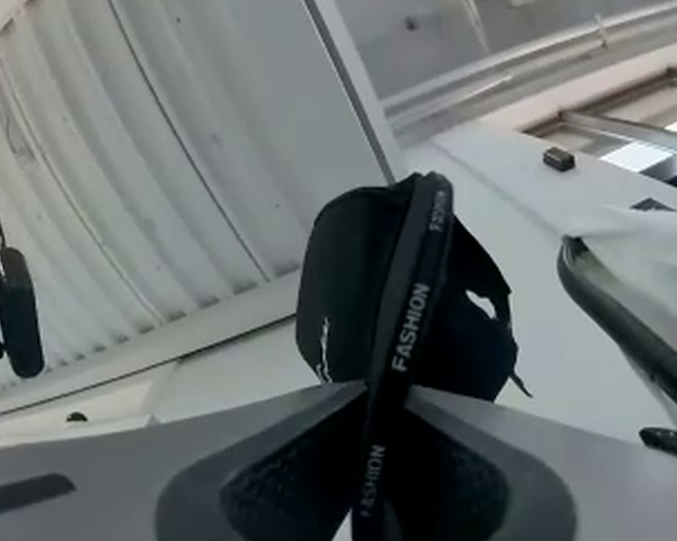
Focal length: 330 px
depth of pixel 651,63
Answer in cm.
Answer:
239.7 cm
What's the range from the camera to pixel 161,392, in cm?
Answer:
151.2 cm
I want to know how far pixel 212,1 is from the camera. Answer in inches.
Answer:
41.5 in
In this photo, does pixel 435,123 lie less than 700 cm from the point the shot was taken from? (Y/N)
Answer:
Y
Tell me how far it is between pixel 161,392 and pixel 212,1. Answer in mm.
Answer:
1718 mm
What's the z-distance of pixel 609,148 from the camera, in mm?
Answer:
1961 mm
